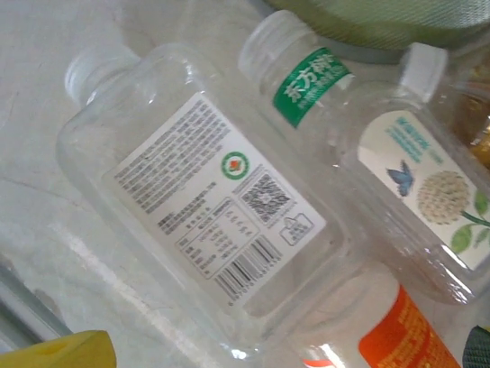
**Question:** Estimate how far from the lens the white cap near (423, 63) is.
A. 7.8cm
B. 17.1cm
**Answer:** B.

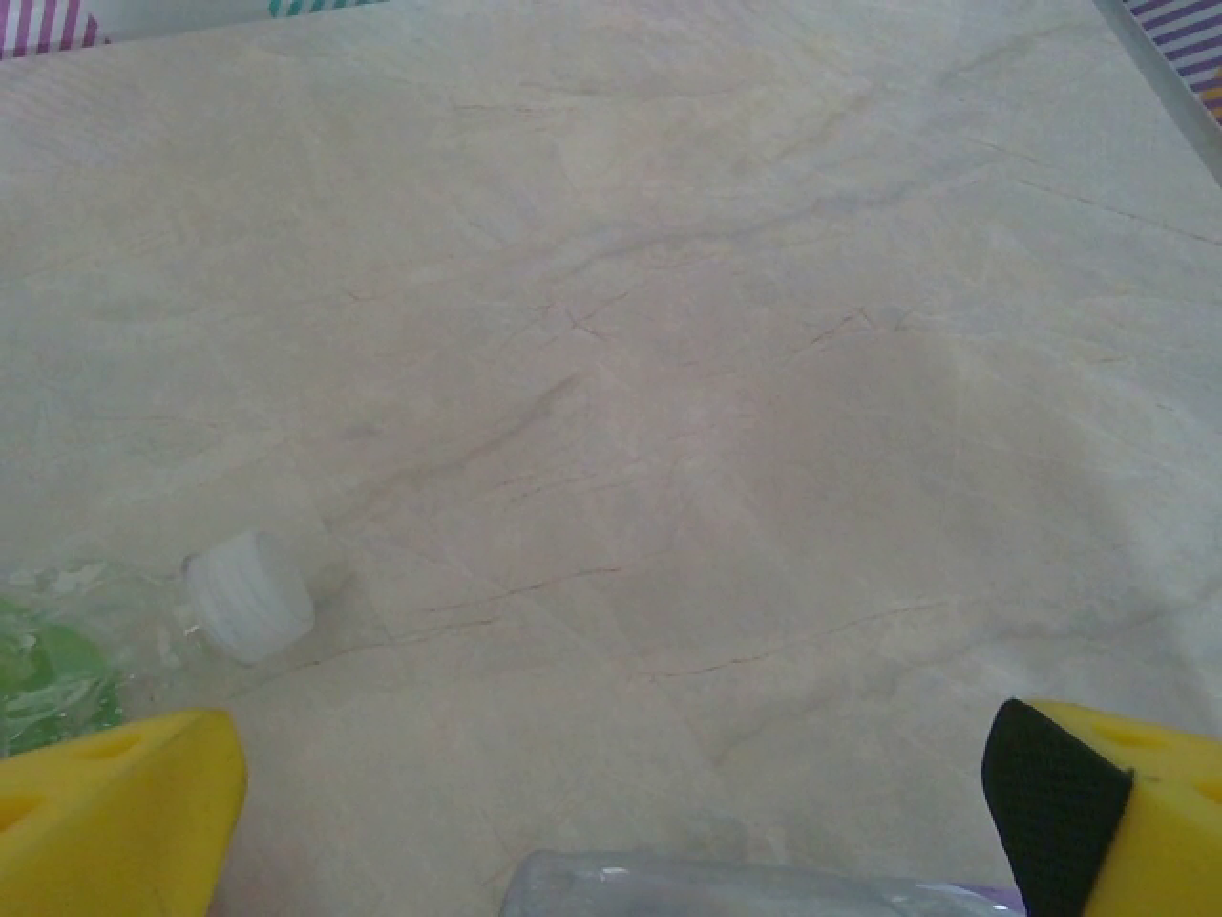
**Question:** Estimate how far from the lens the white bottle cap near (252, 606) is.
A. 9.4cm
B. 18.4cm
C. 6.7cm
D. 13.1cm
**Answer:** B.

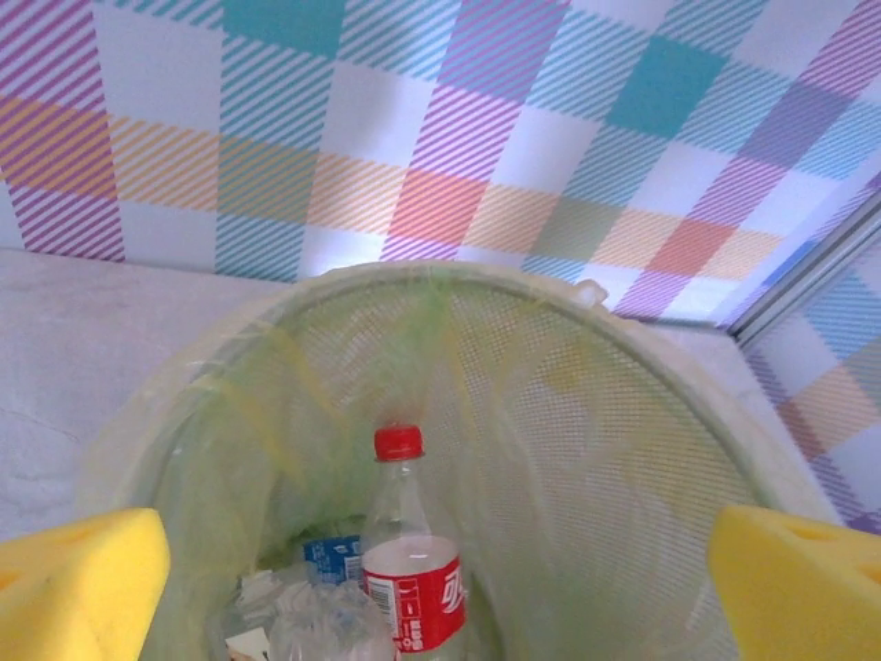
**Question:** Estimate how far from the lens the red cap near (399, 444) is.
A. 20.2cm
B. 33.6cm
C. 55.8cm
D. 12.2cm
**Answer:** B.

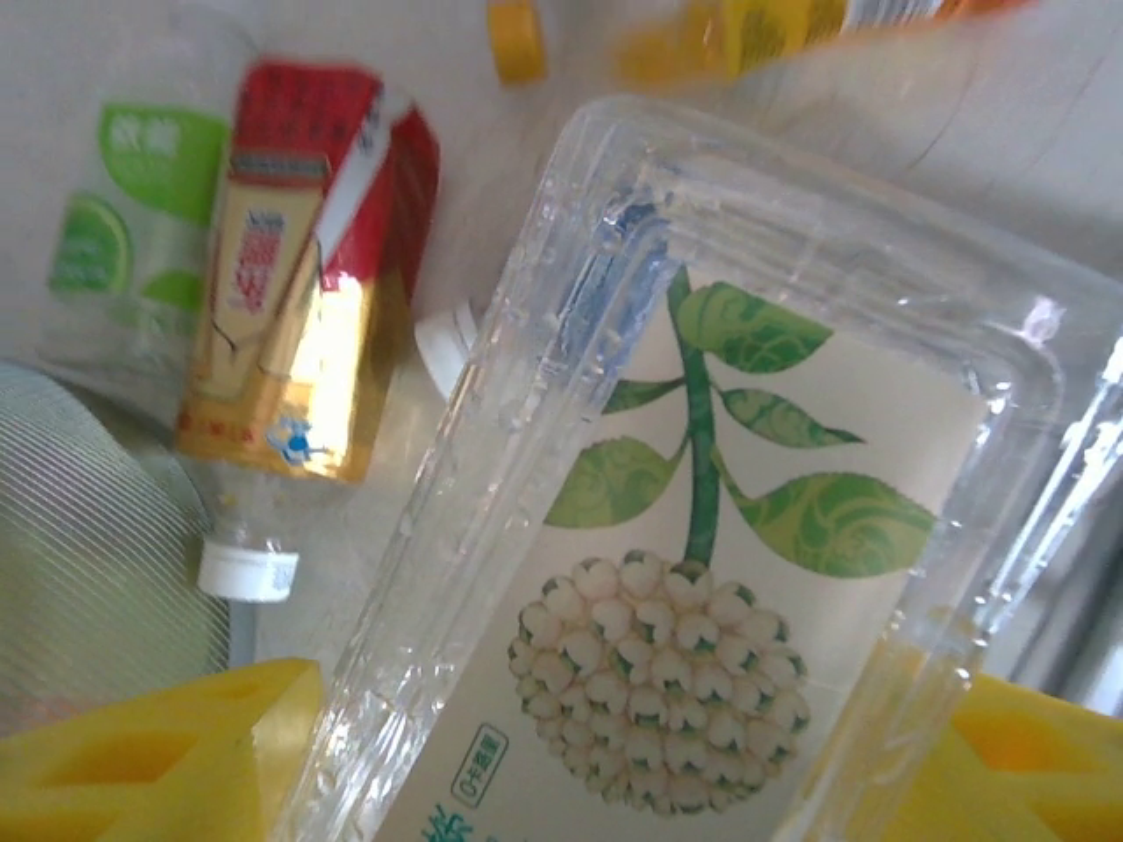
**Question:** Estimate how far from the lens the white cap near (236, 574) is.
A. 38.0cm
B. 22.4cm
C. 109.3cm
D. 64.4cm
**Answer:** B.

